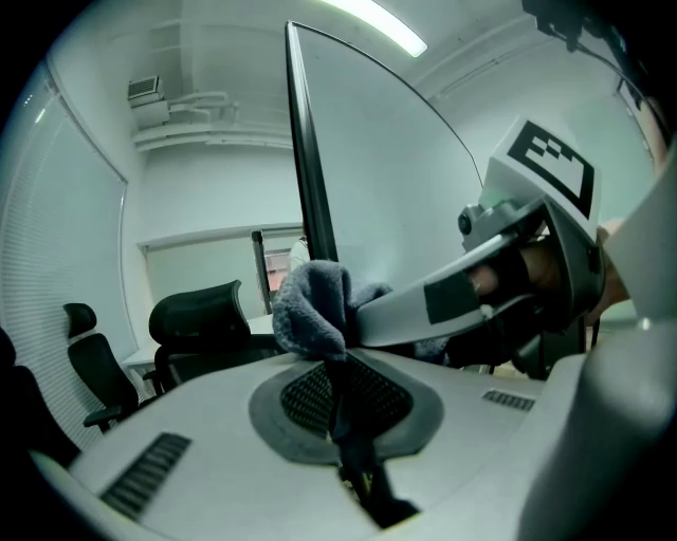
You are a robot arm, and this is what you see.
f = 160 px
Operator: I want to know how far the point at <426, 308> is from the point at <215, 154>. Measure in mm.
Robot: It's about 2361 millimeters.
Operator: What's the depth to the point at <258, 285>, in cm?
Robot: 176 centimeters from the camera.
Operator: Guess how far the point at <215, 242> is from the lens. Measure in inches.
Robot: Its depth is about 58 inches.
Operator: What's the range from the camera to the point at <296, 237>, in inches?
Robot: It's about 81 inches away.
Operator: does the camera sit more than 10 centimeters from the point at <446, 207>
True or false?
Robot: True.
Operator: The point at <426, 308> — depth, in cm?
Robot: It's about 7 centimeters away.
